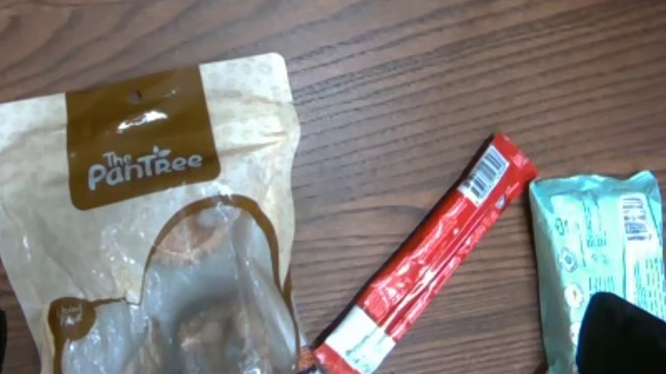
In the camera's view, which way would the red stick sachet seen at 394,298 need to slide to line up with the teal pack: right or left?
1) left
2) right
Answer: 2
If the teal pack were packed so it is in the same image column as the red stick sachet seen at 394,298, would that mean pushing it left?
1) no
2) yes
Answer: 2
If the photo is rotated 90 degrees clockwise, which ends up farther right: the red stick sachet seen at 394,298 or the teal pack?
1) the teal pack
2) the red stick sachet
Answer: 1
